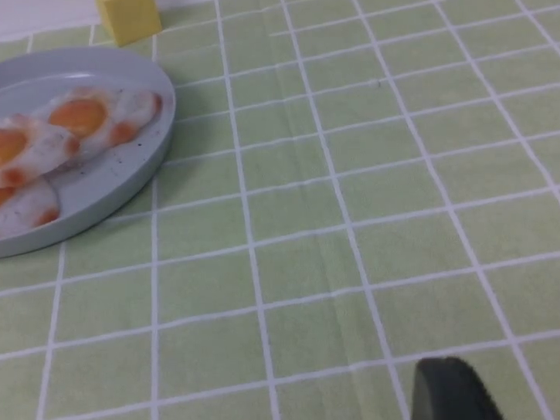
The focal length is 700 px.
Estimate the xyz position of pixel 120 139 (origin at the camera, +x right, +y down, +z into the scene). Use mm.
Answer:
(-94, -41, 408)

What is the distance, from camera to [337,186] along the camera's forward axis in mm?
360

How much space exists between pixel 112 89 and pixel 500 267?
268 mm

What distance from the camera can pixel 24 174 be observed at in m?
0.37

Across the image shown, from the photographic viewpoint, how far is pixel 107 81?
1.514 feet

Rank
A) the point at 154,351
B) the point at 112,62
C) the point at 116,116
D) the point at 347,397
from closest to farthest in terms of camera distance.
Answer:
the point at 347,397, the point at 154,351, the point at 116,116, the point at 112,62

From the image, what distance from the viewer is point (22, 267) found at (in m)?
0.35

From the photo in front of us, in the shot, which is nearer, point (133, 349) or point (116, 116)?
point (133, 349)

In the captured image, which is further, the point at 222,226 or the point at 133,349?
the point at 222,226

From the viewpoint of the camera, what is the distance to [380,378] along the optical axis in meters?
0.27

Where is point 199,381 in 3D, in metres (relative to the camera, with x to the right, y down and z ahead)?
(-0.033, 0.070, 0.282)

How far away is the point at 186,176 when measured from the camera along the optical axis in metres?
0.38

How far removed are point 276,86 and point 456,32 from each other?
119mm

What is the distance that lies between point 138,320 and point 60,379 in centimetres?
4.2

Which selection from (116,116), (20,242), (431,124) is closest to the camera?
(20,242)

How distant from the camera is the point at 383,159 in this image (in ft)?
1.22

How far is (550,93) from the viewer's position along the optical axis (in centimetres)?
39.2

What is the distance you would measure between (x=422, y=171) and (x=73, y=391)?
0.649 feet

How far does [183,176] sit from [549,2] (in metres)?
0.26

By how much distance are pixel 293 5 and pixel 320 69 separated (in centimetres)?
9.2

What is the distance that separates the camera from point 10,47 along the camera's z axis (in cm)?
53.0

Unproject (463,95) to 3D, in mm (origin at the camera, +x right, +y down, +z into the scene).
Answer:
(102, -64, 403)

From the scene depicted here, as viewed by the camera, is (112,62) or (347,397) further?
(112,62)
